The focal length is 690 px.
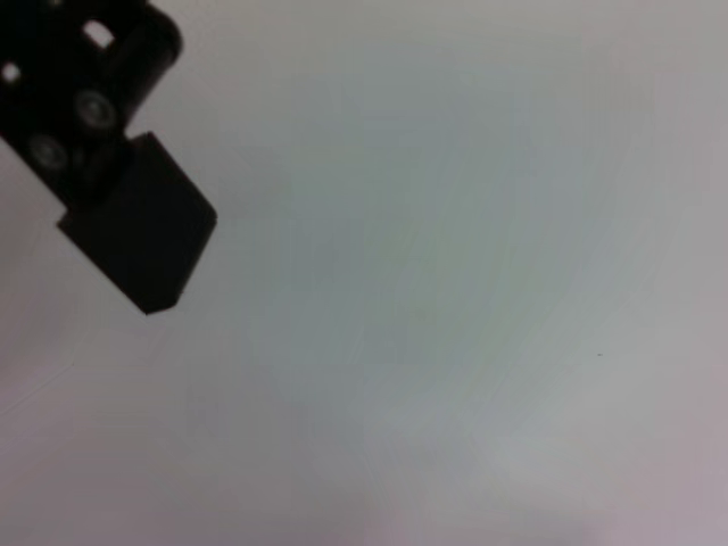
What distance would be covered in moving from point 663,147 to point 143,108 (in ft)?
0.503

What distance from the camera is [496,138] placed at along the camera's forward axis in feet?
0.671

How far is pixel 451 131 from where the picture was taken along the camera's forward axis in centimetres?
20.5

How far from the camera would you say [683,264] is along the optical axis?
20.0 centimetres

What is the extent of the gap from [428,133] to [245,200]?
0.058 meters

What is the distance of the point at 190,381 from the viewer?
0.663 ft

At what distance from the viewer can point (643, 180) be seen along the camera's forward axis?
202 millimetres

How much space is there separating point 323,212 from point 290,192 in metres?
0.011

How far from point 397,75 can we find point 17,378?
0.143m

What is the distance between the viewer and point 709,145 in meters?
0.202

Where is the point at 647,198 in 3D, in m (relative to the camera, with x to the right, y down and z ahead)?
(0.084, -0.023, 0.201)

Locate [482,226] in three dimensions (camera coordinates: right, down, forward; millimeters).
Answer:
(37, -15, 203)

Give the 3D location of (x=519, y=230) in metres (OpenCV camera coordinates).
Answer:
(0.047, -0.014, 0.202)

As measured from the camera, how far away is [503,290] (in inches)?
7.91

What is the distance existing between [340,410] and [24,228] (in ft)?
0.355

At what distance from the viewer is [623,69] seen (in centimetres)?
20.5

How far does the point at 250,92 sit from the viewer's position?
208 mm
